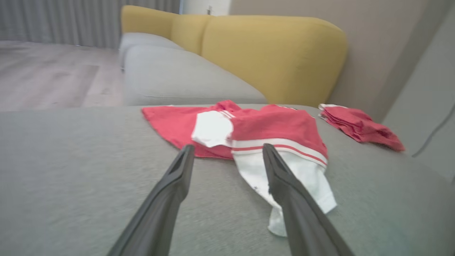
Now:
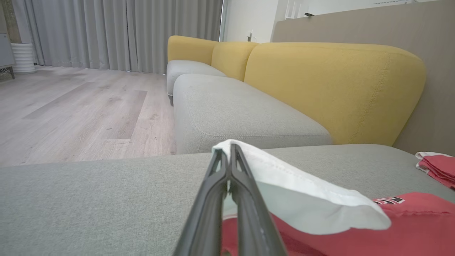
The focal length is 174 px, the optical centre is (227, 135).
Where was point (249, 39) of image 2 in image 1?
[208, 12]
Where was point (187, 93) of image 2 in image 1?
[134, 62]
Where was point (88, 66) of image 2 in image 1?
[29, 39]
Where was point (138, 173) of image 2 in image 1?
[59, 113]
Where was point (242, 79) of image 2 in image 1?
[200, 53]
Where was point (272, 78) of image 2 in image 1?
[225, 50]
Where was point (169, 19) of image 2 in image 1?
out of view
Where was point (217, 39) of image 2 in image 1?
[177, 11]
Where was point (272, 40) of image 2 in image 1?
[229, 13]
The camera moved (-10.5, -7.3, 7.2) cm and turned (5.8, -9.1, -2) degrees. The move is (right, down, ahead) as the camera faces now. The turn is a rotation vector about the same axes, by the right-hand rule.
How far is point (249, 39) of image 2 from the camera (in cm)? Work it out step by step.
Match in image 1: (208, 12)
Lens distortion: small
Corrected for the turn = (208, 12) rotated by (-5.8, 9.1, 2) degrees = (240, 37)
Shift in x = 240 - 249 = -9 px, too small to triangulate
Depth ≈ 210.2 cm
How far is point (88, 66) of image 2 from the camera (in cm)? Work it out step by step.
Match in image 1: (29, 39)
Lens distortion: too large to triangulate
Depth ≈ 282.2 cm
